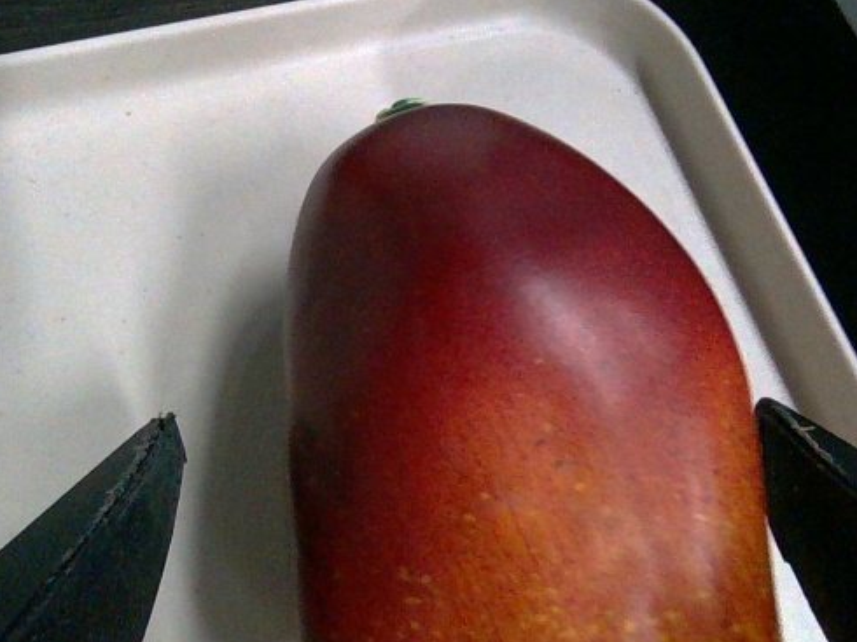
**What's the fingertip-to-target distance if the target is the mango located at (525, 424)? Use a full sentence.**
From the fingertips, the distance to the mango located at (525, 424) comes to 1.2 inches.

